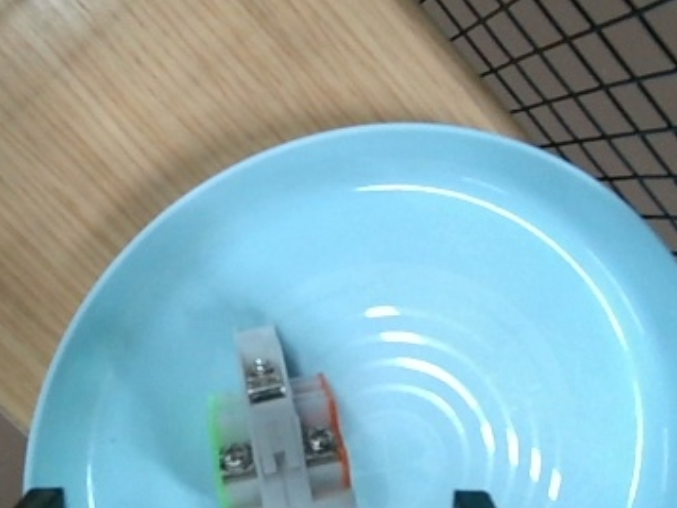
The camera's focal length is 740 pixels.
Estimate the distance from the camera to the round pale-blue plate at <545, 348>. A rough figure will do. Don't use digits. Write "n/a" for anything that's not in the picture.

Twenty-one centimetres.

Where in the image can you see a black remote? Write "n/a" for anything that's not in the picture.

n/a

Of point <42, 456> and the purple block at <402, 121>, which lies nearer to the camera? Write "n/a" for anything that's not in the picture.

n/a

